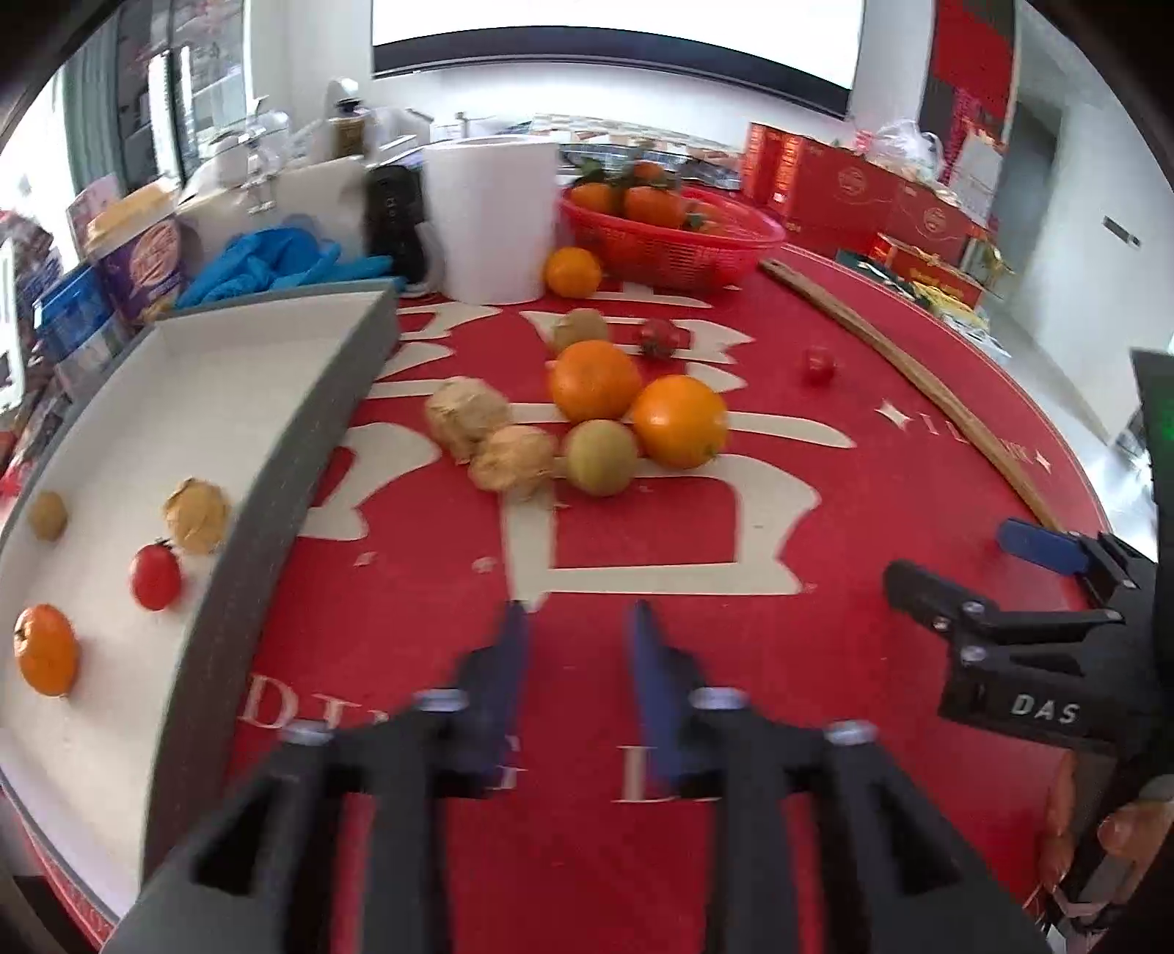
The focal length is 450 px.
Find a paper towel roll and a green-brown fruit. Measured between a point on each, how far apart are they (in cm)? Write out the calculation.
Paper towel roll: pixel (491, 190), depth ~ 19.5 cm
Green-brown fruit: pixel (601, 452), depth ~ 14.8 cm
Gap in the image plane ~ 15.8 cm
Depth gap = 19.5 - 14.8 = 4.7 cm
Total distance = sqrt(gap in the image plane**2 + depth gap**2) = sqrt(15.8**2 + 4.7**2) = 16.5 cm
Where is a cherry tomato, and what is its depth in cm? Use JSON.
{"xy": [817, 359], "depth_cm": 21.0}
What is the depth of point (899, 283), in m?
0.961
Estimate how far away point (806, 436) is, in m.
0.191
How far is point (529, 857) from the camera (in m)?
0.088
